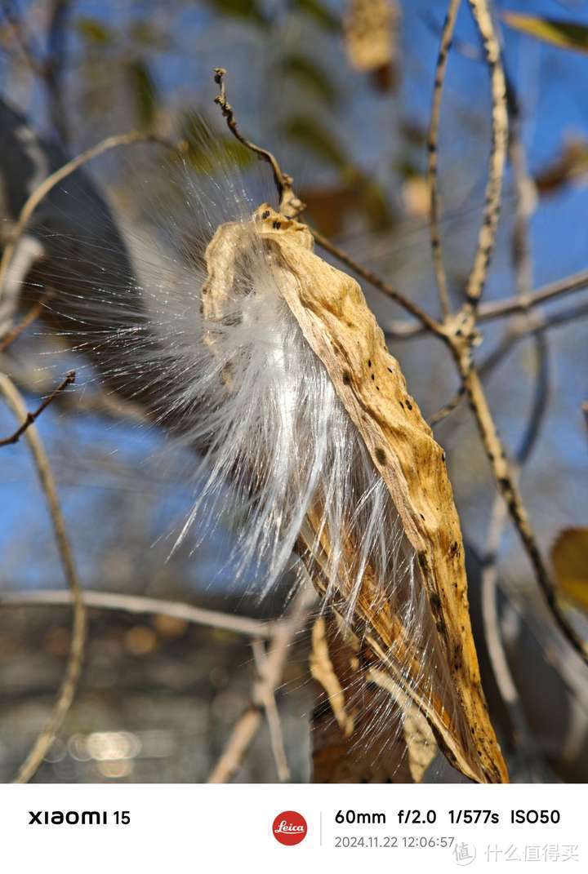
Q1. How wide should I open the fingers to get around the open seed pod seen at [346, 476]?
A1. About 30 millimetres.

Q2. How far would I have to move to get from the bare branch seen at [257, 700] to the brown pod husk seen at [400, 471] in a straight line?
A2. About 108 millimetres.

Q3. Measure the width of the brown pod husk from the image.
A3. About 21 millimetres.

